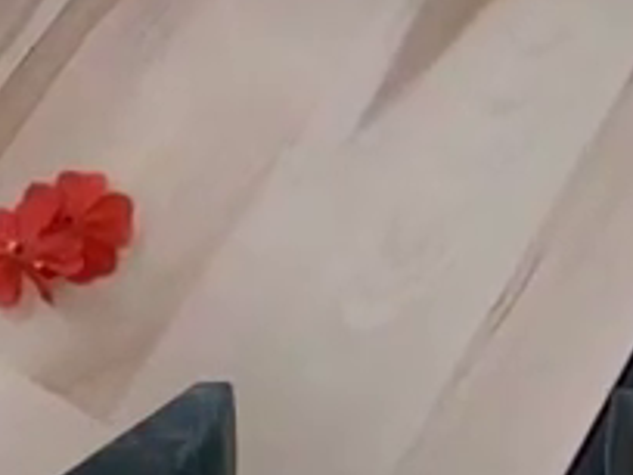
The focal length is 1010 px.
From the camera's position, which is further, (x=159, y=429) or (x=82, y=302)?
(x=82, y=302)

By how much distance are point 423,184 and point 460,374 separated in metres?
0.066

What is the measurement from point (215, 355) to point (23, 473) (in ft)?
0.230

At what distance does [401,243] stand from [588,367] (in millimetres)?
78

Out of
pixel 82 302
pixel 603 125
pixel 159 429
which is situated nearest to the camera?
pixel 159 429

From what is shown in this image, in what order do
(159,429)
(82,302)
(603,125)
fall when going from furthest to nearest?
(603,125) → (82,302) → (159,429)

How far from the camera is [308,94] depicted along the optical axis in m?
0.347

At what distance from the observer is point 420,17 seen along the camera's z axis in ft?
1.171

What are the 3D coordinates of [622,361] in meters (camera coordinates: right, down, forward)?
(0.107, 0.044, 0.349)

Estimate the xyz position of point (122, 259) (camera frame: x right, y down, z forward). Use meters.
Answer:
(-0.063, 0.007, 0.329)

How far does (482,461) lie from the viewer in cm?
33.6

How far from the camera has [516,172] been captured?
1.159ft

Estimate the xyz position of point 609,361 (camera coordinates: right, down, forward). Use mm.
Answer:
(103, 44, 348)

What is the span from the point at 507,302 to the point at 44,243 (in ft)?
0.508

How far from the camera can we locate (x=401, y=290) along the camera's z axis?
34.1cm

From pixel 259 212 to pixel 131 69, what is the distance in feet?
0.209

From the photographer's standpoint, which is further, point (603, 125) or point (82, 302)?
point (603, 125)

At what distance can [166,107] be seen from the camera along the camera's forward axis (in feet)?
1.111

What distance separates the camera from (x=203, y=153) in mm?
338

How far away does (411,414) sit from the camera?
13.18 inches

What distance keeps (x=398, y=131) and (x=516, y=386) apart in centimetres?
9.7

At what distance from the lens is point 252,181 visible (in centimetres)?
33.9
